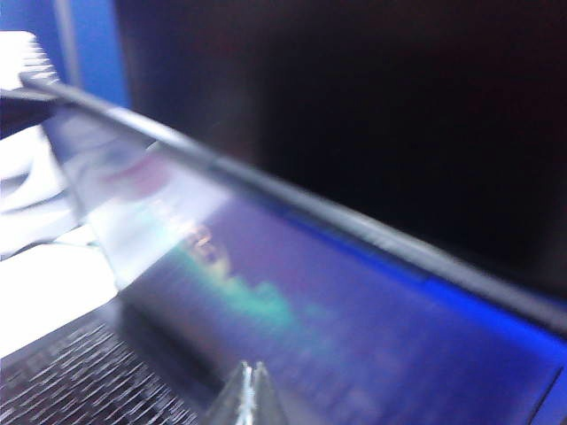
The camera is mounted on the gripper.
The range from the camera to the spot at pixel <274, 73> is 342 millimeters.
Of the two, the spot at pixel <488, 77> and the spot at pixel <169, 79>, the one nearest the camera is the spot at pixel <488, 77>.
The camera is separated from the spot at pixel <246, 183> by 178 millimeters.
The spot at pixel <259, 34> has a depth from the camera of 336 millimeters.
From where the picture was taken, the spot at pixel <169, 184> is about 224 millimeters away.
A string stretched from the spot at pixel <259, 34> to the spot at pixel <415, 74> would measure 138 millimeters.
In the real scene, the spot at pixel <169, 184> and the spot at pixel <488, 77> are separated by 202 millimeters, point to point.
